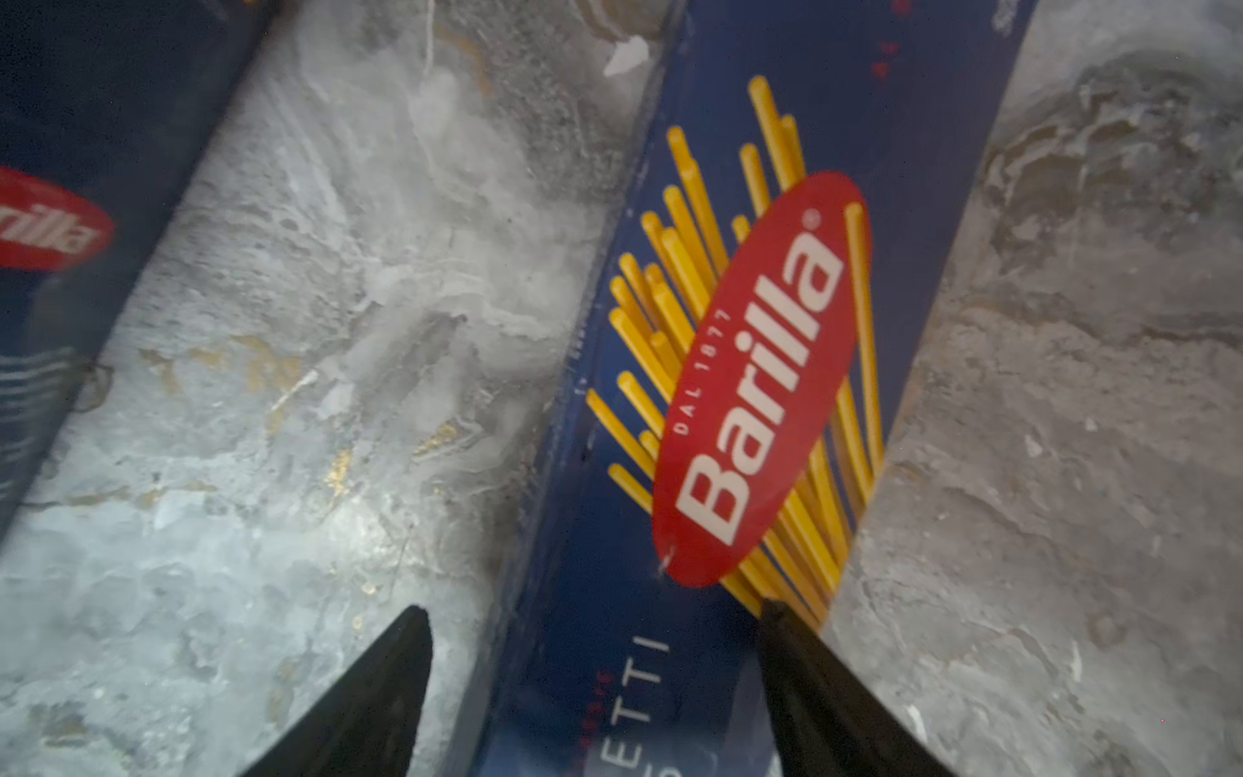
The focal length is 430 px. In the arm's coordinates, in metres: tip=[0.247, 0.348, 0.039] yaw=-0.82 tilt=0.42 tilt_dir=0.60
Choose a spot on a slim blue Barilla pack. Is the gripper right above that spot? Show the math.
Slim blue Barilla pack: pixel (759, 376)
Going straight down, the gripper lands at: (599, 631)
Error right in the image ≈ 0.032 m
Error up in the image ≈ 0.052 m
Image right, in the arm's axes = (cos(yaw), sin(yaw)) = (cos(-0.82), sin(-0.82)) = (0.682, -0.731)
Image up, in the arm's axes = (-sin(yaw), cos(yaw)) = (0.731, 0.682)
Move = error right × image right + error up × image up = 0.032 × (0.682, -0.731) + 0.052 × (0.731, 0.682) = (0.060, 0.012) m
Target = tip + move = (0.247, 0.348) + (0.060, 0.012) = (0.307, 0.360) m
Length of the move = √(0.060² + 0.012²) = 0.061 m
Lined up (within 0.02 m)? 0.061 ≥ 0.02, so no
